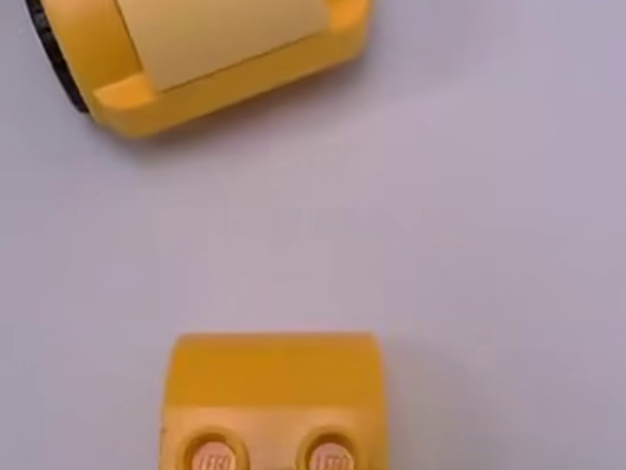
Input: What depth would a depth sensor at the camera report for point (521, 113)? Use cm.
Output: Estimated at 14.0 centimetres.
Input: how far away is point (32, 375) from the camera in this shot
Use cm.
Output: About 12.0 centimetres.
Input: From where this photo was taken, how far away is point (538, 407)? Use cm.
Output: The depth is 11.6 centimetres.
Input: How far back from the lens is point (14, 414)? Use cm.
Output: 11.7 centimetres or so.
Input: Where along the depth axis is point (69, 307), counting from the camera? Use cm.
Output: Somewhere near 12.5 centimetres.
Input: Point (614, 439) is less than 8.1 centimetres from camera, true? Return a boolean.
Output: False
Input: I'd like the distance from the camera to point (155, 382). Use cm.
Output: Roughly 11.9 centimetres.
